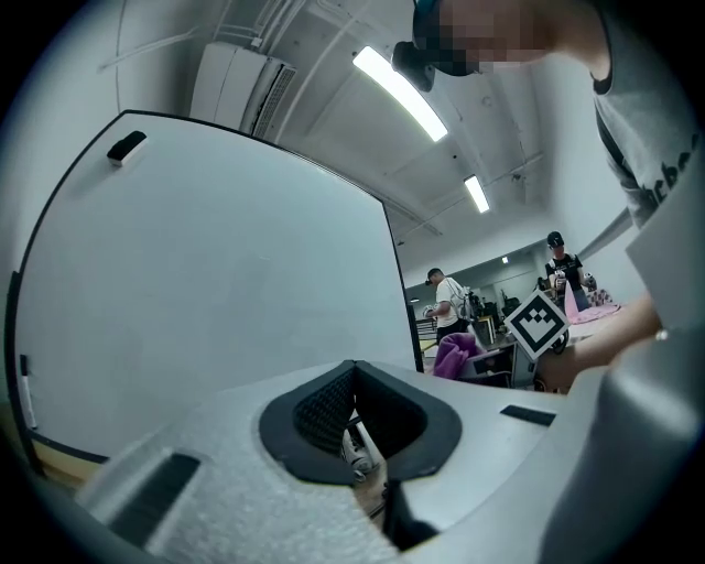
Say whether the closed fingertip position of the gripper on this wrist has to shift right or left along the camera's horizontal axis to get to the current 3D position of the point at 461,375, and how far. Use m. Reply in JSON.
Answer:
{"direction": "right", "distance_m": 0.146}

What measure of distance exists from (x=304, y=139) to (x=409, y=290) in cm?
472.4

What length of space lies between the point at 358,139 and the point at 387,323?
2.559 meters

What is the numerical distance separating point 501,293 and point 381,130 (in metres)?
5.157

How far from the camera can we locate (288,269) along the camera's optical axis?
1.288ft

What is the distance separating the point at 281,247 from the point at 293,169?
0.327 meters

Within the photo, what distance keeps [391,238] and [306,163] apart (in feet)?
1.640

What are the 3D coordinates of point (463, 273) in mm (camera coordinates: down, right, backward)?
(-177, 3531, -4756)

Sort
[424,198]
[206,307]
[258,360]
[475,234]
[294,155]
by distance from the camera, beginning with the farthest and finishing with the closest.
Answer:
[475,234] → [424,198] → [294,155] → [258,360] → [206,307]

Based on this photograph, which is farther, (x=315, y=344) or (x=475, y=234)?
(x=475, y=234)

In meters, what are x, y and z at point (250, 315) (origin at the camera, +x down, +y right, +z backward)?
(0.074, -0.208, -0.305)

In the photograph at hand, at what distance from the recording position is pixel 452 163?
2363mm

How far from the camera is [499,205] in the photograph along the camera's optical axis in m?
3.246

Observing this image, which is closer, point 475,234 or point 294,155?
point 294,155

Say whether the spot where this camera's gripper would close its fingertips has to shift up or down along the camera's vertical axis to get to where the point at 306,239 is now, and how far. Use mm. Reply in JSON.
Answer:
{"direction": "up", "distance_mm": 166}

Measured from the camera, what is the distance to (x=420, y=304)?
16.180ft

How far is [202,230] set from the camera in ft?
0.911

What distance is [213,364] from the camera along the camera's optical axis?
0.755 feet

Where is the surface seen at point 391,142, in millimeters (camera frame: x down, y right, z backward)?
(-2038, 580, -2037)

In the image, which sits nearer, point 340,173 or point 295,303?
point 295,303

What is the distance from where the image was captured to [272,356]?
30.7cm

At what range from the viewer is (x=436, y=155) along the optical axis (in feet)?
7.341

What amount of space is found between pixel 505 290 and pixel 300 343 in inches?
227.44

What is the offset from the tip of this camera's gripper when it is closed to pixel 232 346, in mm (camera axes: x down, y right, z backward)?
(75, -235, -155)

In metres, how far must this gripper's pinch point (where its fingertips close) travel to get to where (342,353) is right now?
0.340

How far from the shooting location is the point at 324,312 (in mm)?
423

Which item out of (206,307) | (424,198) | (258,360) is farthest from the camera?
(424,198)
